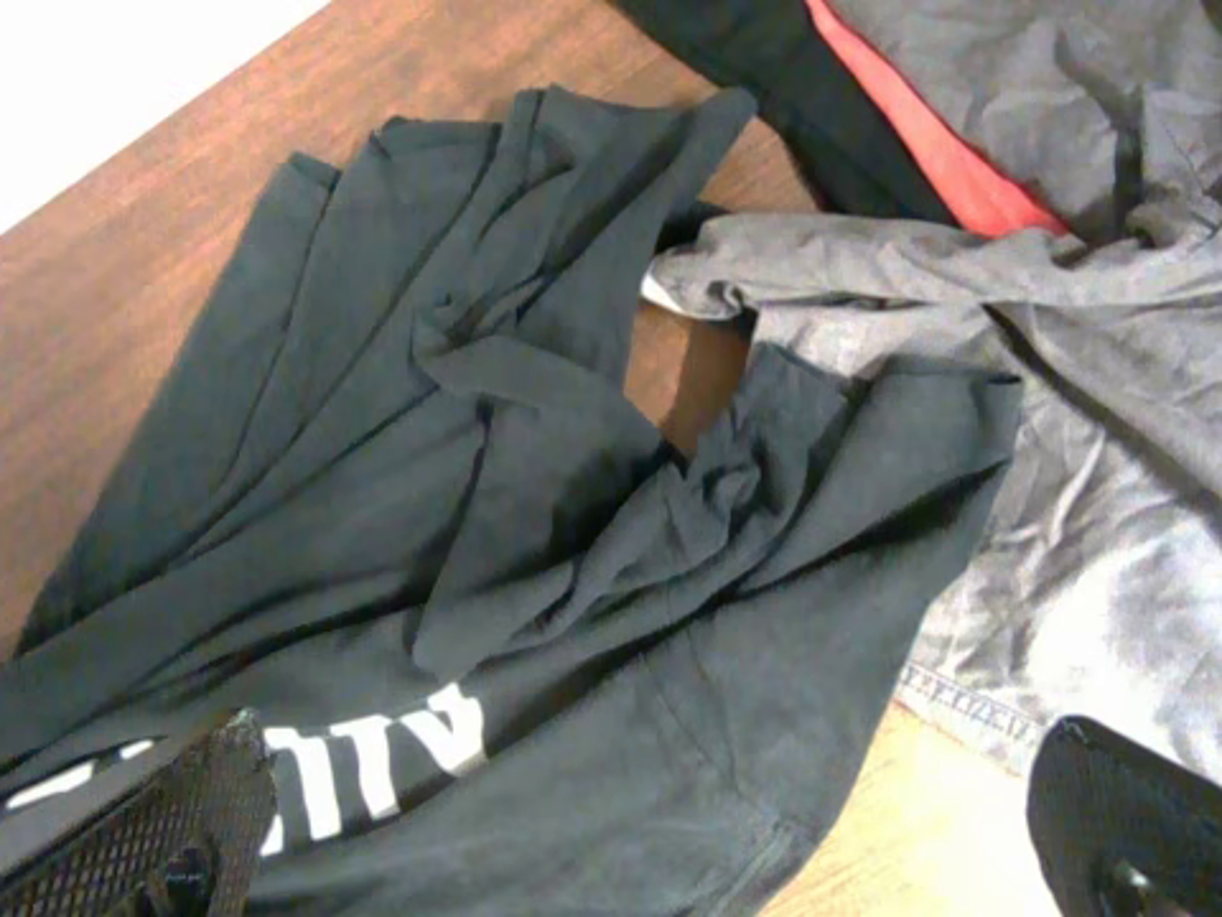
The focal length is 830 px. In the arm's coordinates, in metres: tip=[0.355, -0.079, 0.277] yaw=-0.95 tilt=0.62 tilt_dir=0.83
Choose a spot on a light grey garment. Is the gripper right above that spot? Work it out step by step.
Light grey garment: pixel (1218, 383)
Where the gripper would land: (743, 646)
Gap right in the picture ~ 0.184 m
Gap up in the picture ~ 0.102 m
Picture right, in the arm's axes = (cos(yaw), sin(yaw)) = (cos(-0.95), sin(-0.95)) = (0.582, -0.813)
Picture up, in the arm's axes = (-sin(yaw), cos(yaw)) = (0.813, 0.582)
Move = gap right * picture right + gap up * picture up = 0.184 * (0.582, -0.813) + 0.102 * (0.813, 0.582) = (0.190, -0.090) m
Goal = tip + move = (0.355, -0.079) + (0.190, -0.090) = (0.545, -0.169) m
Length of the move = sqrt(0.190**2 + (-0.090)**2) = 0.210 m
Lined up (within 0.02 m)? 0.210 >= 0.02, so no
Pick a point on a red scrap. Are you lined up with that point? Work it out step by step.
Red scrap: pixel (925, 141)
Where the gripper would land: (743, 646)
Gap right in the picture ~ 0.088 m
Gap up in the picture ~ 0.232 m
Picture right, in the arm's axes = (cos(yaw), sin(yaw)) = (cos(-0.95), sin(-0.95)) = (0.582, -0.813)
Picture up, in the arm's axes = (-sin(yaw), cos(yaw)) = (0.813, 0.582)
Move = gap right * picture right + gap up * picture up = 0.088 * (0.582, -0.813) + 0.232 * (0.813, 0.582) = (0.240, 0.063) m
Goal = tip + move = (0.355, -0.079) + (0.240, 0.063) = (0.595, -0.016) m
Length of the move = sqrt(0.240**2 + 0.063**2) = 0.248 m
Lined up (within 0.02 m)? 0.248 >= 0.02, so no
